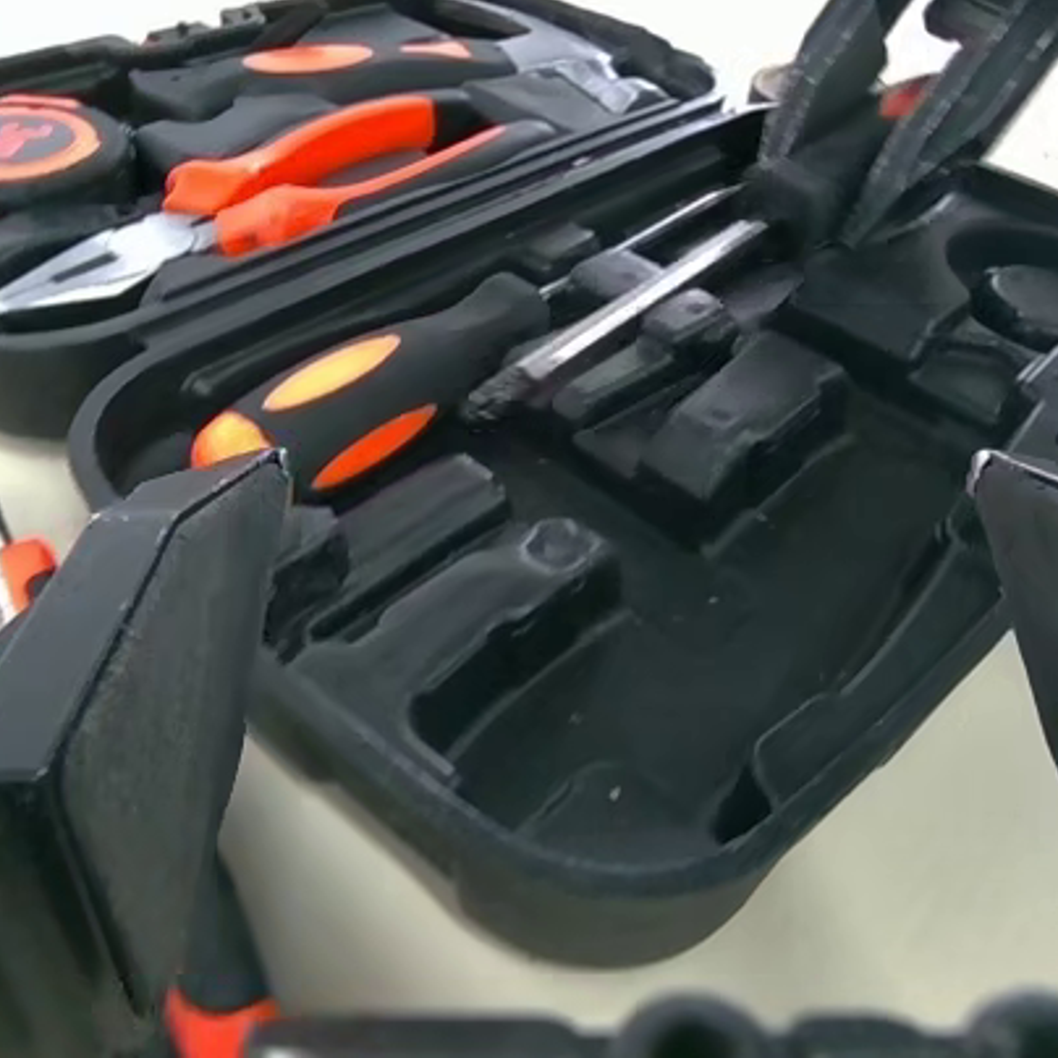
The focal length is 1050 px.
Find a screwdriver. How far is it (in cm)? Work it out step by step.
Pixel: (352, 404)
Opposite edges: (364, 335), (415, 436)
Span in pixels = √((415 - 364)² + (436 - 335)²) = 113 px
Physical span ≈ 2.3 cm
Depth = focal length × physical span / span in pixels = 1050 × 2.3 / 113 = 21.4 cm
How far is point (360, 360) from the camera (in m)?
0.20
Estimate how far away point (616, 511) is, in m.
0.20
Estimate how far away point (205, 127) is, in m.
0.27
